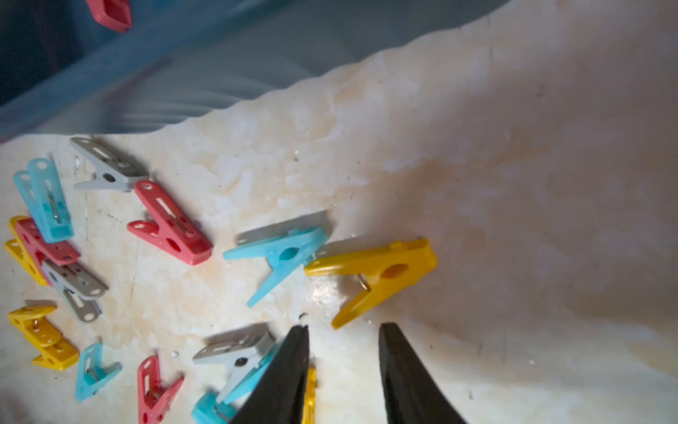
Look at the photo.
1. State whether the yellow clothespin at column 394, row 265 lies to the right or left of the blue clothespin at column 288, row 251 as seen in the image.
right
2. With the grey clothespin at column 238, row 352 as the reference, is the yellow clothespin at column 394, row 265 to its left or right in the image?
right
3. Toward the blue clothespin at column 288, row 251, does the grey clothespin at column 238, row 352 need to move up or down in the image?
up
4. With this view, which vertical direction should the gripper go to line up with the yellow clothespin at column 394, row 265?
up
